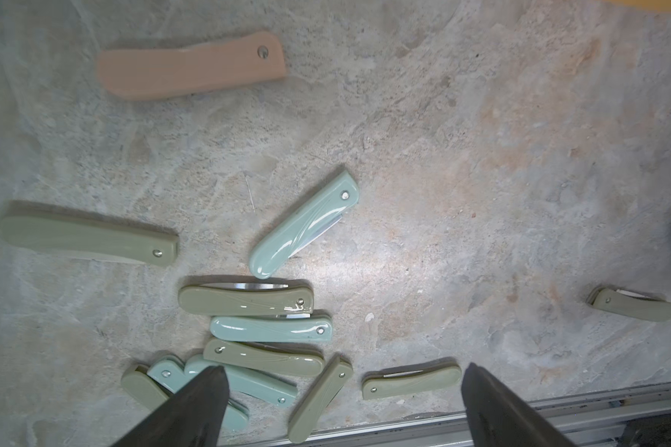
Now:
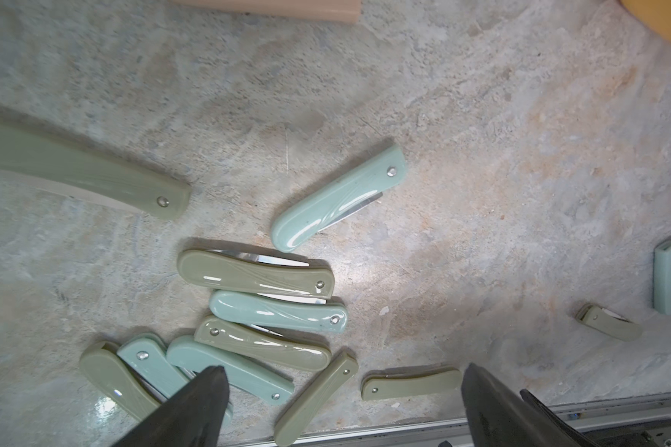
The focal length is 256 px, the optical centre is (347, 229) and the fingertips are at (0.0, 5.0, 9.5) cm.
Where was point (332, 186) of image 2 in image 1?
[293, 217]
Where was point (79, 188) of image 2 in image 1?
[95, 253]
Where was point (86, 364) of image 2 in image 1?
[125, 383]
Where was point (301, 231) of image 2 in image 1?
[272, 260]
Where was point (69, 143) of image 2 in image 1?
[82, 221]
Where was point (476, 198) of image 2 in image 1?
[440, 202]
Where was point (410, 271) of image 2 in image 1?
[387, 278]
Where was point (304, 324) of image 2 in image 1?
[294, 337]
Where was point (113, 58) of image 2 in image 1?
[103, 151]
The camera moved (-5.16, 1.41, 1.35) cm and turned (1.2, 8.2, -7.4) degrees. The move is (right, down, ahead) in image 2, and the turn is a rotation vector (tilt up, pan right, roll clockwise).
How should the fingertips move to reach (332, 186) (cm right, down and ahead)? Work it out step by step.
Match in image 1: (293, 217)
Lens distortion: small
With the camera's turn undone = (293, 217) rotated by (-1.2, -8.2, 7.4) degrees = (255, 212)
Shift in x = 255 - 332 = -77 px
Pixels from centre = 255 - 347 = -92 px
Depth = (focal length * move right - pixels from centre * move ahead) / shift = (256 * (-5.16) - (-92) * 1.35) / (-77) = (-1320.96 - (-124.2)) / (-77) = -1196.76 / (-77) = 15.5 cm
Right of the camera = (x - centre x) * depth / focal length = (332 - 347) * 15.5 / 256 = -0.9 cm
Down from the camera = (y - centre y) * depth / focal length = (186 - 229) * 15.5 / 256 = -2.6 cm
Offset = (right, down, depth) - fingertips = (-0.9, -2.6, 15.5) - (0.0, 5.0, 9.5) = (-0.9, -7.6, 6.0) cm
Would the fingertips close on that exact spot? no
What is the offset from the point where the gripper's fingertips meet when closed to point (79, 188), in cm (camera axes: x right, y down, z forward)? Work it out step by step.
Match in image 1: (95, 253)
Lens distortion: small
With the camera's turn undone = (95, 253) rotated by (-1.2, -8.2, 7.4) degrees = (8, 222)
Shift in x = 8 - 79 = -71 px
Pixels from centre = 8 - 347 = -339 px
Depth = (focal length * move right - pixels from centre * move ahead) / shift = (256 * (-5.16) - (-339) * 1.35) / (-71) = (-1320.96 - (-457.65)) / (-71) = -863.31 / (-71) = 12.2 cm
Right of the camera = (x - centre x) * depth / focal length = (79 - 347) * 12.2 / 256 = -12.8 cm
Down from the camera = (y - centre y) * depth / focal length = (188 - 229) * 12.2 / 256 = -2.0 cm
Offset = (right, down, depth) - fingertips = (-12.8, -2.0, 12.2) - (0.0, 5.0, 9.5) = (-12.8, -7.0, 2.7) cm
Would the fingertips close on that exact spot? no
